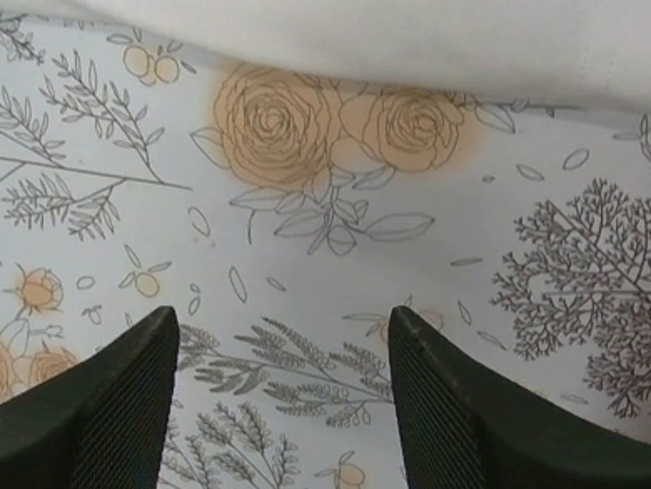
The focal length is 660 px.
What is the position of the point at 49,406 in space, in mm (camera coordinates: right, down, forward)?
(-38, 22, 87)

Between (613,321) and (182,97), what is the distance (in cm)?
14.5

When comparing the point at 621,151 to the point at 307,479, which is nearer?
the point at 621,151

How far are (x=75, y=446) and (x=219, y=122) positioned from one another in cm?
13.7

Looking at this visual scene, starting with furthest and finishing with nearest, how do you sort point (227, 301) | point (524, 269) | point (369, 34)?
point (227, 301) → point (524, 269) → point (369, 34)

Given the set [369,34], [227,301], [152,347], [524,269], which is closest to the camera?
[152,347]

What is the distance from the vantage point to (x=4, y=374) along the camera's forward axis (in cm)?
26.3

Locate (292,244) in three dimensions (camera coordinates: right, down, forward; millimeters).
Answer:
(-11, 0, 210)

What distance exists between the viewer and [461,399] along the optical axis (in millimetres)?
93

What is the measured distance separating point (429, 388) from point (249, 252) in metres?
0.115

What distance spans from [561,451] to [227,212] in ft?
0.507

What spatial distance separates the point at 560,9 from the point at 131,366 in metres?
0.128

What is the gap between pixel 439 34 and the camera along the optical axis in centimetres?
16.8

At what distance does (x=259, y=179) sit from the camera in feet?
0.672

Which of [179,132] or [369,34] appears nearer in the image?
[369,34]

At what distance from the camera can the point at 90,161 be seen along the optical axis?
21.8cm

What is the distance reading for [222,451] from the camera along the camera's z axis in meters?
0.247

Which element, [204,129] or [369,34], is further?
[204,129]

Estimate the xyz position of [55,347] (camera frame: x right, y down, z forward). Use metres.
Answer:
(-0.105, 0.040, 0.251)

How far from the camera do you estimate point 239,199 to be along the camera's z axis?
0.686ft

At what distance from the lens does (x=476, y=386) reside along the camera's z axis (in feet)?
0.320

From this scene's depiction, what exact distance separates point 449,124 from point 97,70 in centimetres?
11.2

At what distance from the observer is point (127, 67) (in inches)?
7.98
